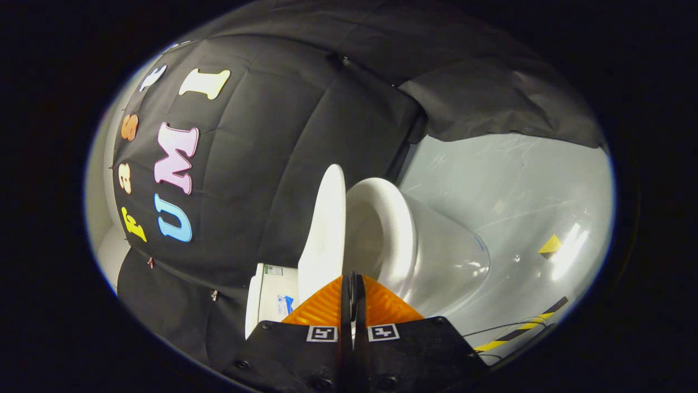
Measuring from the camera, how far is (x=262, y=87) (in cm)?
56.6

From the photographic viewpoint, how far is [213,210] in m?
0.75

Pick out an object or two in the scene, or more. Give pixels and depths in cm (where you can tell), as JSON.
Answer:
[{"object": "cistern", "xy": [272, 298], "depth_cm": 42.2}, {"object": "black cloth wall", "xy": [269, 135], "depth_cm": 69.6}, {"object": "glossy pale floor", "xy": [519, 190]}, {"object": "seat ring", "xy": [389, 230]}, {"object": "toilet lid", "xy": [325, 230]}]

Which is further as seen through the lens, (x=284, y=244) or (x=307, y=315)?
(x=284, y=244)

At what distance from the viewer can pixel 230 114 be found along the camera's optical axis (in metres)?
0.57

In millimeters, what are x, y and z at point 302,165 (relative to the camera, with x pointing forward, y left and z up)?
(816, 219, 170)

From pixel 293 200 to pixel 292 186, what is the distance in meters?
0.09

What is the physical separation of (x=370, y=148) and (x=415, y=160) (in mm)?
392

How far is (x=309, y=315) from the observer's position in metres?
0.08

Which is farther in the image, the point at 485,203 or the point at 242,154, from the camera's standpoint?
the point at 242,154

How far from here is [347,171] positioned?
2.993 ft

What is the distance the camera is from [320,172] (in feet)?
2.84

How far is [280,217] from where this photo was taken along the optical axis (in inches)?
35.59

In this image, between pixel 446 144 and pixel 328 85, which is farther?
pixel 446 144

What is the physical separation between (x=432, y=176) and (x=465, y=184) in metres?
0.23

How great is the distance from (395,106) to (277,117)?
1.991 feet

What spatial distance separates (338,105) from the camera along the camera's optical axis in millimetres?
730

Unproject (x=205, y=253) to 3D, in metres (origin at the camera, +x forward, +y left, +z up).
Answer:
(0.816, 0.942, -0.420)
